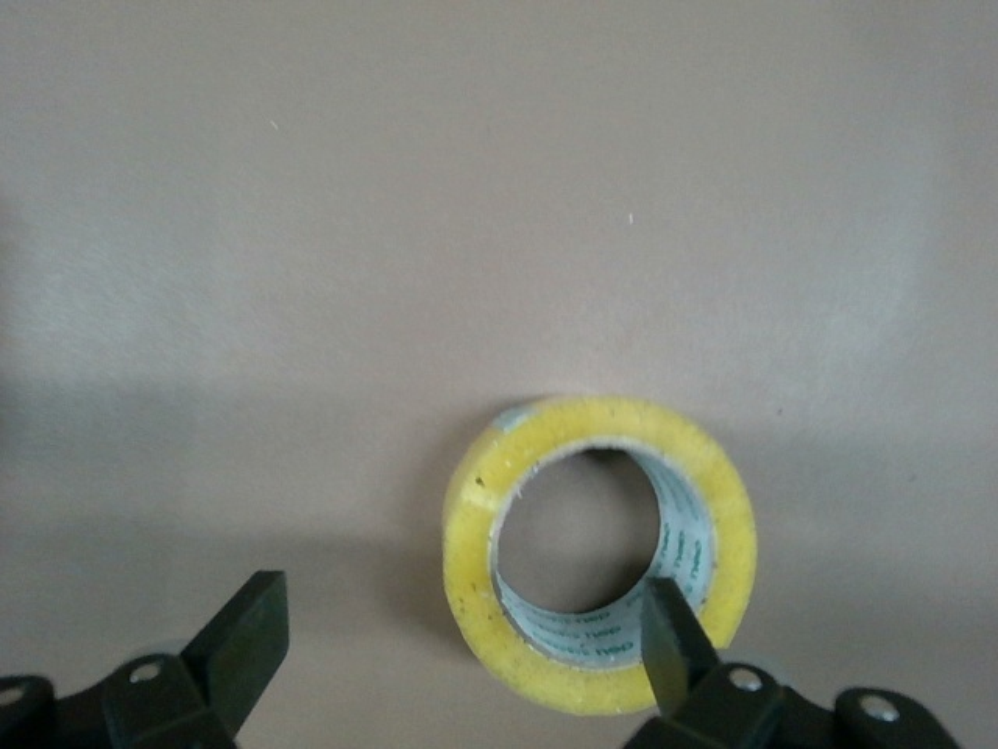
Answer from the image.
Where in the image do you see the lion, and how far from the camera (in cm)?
I'd need a view that shows the lion, and this one doesn't.

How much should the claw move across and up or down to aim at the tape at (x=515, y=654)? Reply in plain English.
The planar move that aligns the end effector with the tape at (x=515, y=654) is 1.4cm to the right and 3.3cm down.

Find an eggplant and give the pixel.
The camera can't see the eggplant from here.

